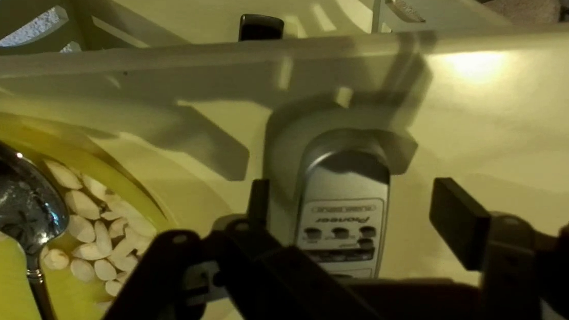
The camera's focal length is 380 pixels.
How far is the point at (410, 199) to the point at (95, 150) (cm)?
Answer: 15.2 cm
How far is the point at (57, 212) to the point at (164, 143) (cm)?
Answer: 5.8 cm
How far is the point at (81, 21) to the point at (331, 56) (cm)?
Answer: 42.8 cm
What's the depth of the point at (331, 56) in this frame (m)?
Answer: 0.145 m
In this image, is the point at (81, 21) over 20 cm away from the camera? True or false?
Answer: True
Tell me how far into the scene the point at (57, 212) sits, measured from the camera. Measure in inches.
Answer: 6.7 in
